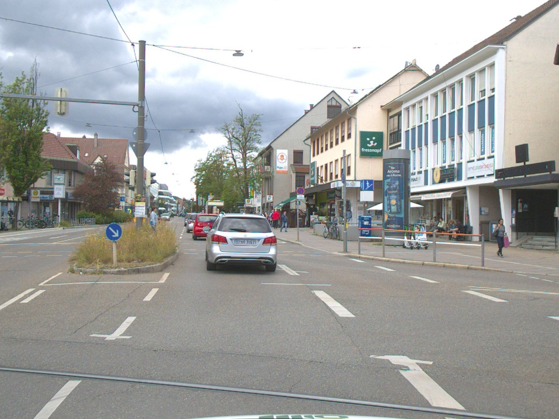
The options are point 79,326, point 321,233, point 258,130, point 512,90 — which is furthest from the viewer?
point 258,130

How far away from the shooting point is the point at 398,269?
15944mm

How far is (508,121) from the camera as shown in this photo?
2986 cm

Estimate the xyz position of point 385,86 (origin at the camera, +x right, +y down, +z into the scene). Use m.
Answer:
(8.75, -9.73, 46.83)

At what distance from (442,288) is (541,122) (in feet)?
73.6

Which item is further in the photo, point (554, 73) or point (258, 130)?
point (258, 130)

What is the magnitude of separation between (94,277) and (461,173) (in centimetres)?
2682

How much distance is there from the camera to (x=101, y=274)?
41.1ft

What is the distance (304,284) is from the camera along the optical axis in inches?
463

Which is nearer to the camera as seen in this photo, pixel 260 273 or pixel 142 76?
pixel 260 273

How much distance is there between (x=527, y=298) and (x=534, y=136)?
22259 mm

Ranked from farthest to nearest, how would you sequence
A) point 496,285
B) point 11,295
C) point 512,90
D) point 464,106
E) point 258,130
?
1. point 258,130
2. point 464,106
3. point 512,90
4. point 496,285
5. point 11,295

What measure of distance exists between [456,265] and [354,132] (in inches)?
1187

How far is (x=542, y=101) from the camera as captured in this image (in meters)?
30.1

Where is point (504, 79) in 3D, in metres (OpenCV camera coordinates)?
(11.88, -6.57, 29.87)

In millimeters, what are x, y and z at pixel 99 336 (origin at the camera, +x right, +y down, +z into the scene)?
(-2149, 1443, 6704)

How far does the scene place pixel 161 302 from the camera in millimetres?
9071

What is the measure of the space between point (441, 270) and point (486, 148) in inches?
678

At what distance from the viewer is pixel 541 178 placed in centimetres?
2562

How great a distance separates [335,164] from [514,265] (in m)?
35.7

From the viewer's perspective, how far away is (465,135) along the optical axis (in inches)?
1314

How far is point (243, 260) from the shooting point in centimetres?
1362

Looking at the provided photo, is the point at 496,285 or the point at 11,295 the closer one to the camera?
the point at 11,295
